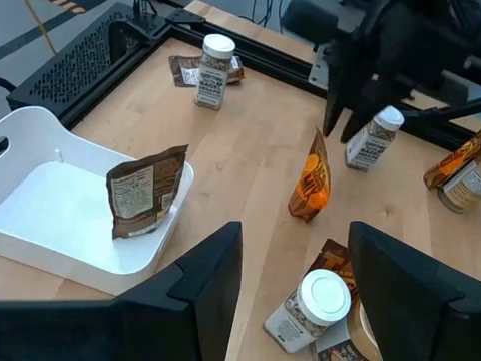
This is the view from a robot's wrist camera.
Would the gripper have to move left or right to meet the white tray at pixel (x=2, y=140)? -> left
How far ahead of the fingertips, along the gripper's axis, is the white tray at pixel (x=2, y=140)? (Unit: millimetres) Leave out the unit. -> 227
